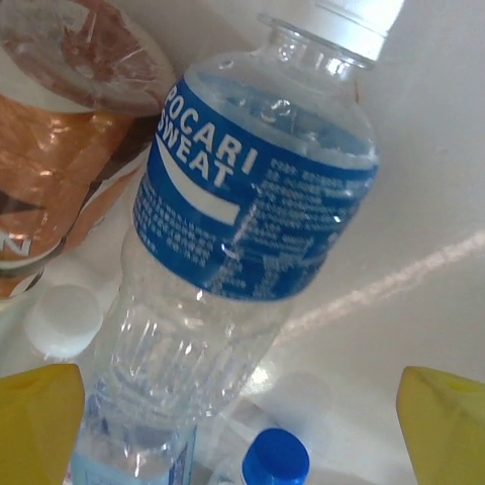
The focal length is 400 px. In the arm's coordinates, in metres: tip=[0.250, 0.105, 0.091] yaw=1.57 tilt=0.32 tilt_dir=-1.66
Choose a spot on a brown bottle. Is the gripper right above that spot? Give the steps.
Brown bottle: at (45, 152)
Spot straight below the gripper: (271, 316)
Gap right in the image ~ -0.064 m
Gap up in the image ~ 0.047 m
Image right, in the arm's axes = (cos(yaw), sin(yaw)) = (cos(1.57), sin(1.57)) = (0.001, 1.000)
Image up, in the arm's axes = (-sin(yaw), cos(yaw)) = (-1.000, 0.001)
Move = gap right * image right + gap up * image up = -0.064 * (0.001, 1.000) + 0.047 * (-1.000, 0.001) = (-0.047, -0.064) m
Goal = tip + move = (0.250, 0.105) + (-0.047, -0.064) = (0.203, 0.041) m
Length of the move = sqrt((-0.047)**2 + (-0.064)**2) = 0.079 m
Lined up (within 0.02 m)? 0.079 >= 0.02, so no
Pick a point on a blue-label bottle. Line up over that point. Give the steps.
Blue-label bottle: at (248, 222)
Spot straight below the gripper: (271, 316)
Gap right in the image ~ -0.004 m
Gap up in the image ~ 0.034 m
Image right, in the arm's axes = (cos(yaw), sin(yaw)) = (cos(1.57), sin(1.57)) = (0.001, 1.000)
Image up, in the arm's axes = (-sin(yaw), cos(yaw)) = (-1.000, 0.001)
Move = gap right * image right + gap up * image up = -0.004 * (0.001, 1.000) + 0.034 * (-1.000, 0.001) = (-0.034, -0.004) m
Goal = tip + move = (0.250, 0.105) + (-0.034, -0.004) = (0.216, 0.101) m
Length of the move = sqrt((-0.034)**2 + (-0.004)**2) = 0.034 m
Already lined up (within 0.02 m)? 0.034 >= 0.02, so no
